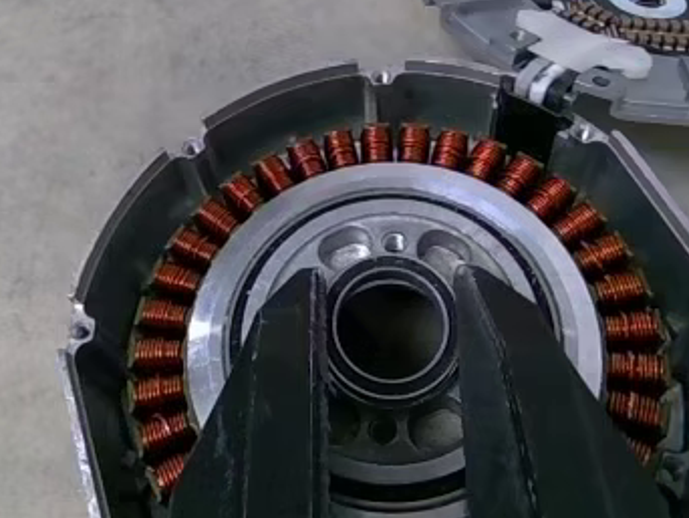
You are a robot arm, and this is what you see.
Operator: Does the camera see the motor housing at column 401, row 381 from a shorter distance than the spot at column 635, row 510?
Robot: Nope.
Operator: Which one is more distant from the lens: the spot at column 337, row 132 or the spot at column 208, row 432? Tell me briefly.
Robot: The spot at column 337, row 132, I'd say.
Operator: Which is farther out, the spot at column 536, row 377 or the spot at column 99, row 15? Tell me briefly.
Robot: The spot at column 99, row 15, by depth.
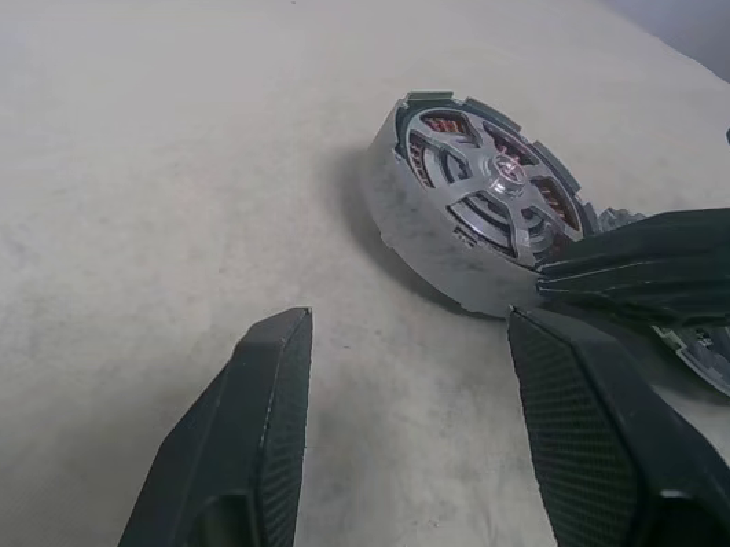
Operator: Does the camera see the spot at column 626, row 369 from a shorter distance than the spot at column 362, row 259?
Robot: Yep.
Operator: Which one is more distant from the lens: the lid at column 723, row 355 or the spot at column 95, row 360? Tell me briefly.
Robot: The lid at column 723, row 355, I'd say.
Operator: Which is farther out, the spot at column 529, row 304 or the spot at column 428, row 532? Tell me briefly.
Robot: The spot at column 529, row 304, by depth.
